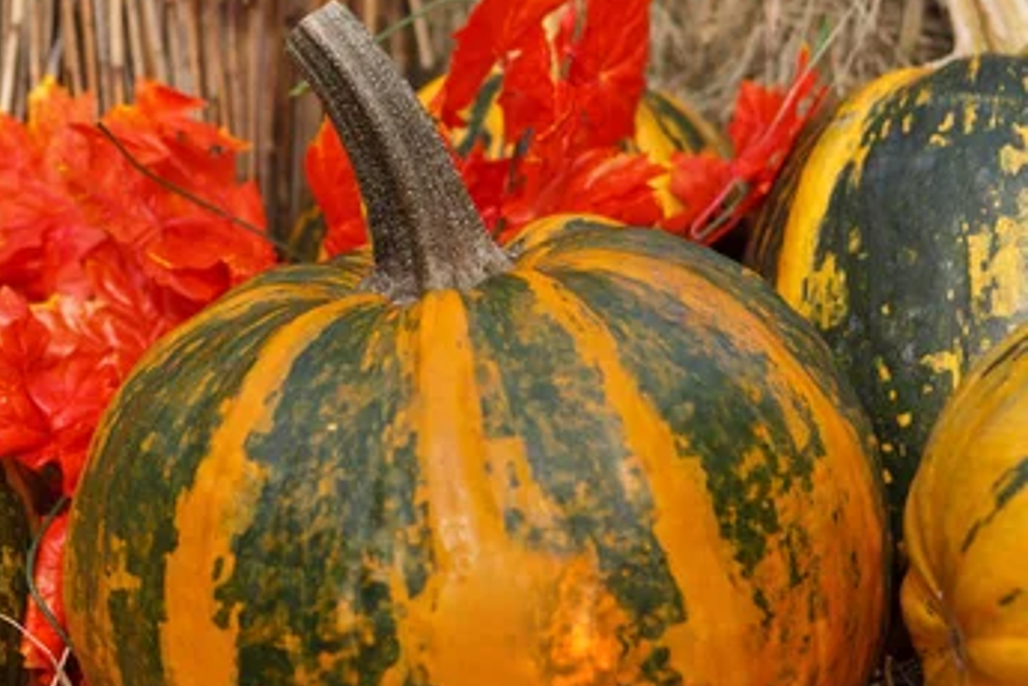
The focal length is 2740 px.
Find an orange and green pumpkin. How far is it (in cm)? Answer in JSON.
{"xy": [472, 535], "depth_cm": 85.1}
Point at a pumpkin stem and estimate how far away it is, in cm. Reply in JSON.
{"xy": [394, 162], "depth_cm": 92.0}
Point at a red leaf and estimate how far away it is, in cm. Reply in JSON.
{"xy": [749, 159], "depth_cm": 110.6}
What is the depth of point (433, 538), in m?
0.852
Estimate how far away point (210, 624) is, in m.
0.878
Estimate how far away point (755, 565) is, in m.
0.873
